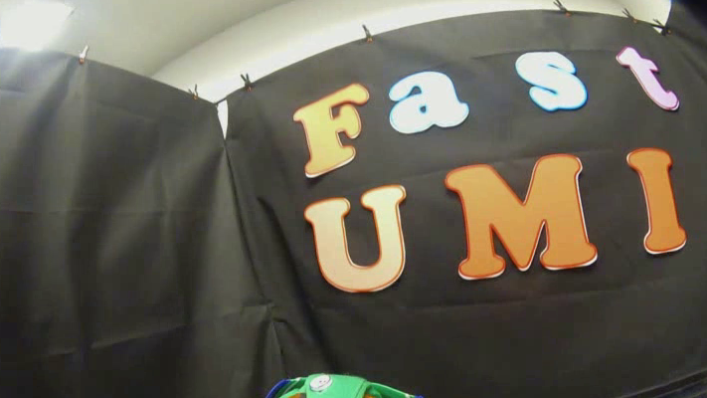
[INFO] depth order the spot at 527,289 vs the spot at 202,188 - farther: spot at 202,188
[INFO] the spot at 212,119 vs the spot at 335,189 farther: spot at 212,119
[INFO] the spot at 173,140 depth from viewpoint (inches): 44.4
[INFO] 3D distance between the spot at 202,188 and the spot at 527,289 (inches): 45.9
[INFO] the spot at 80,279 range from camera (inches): 24.8
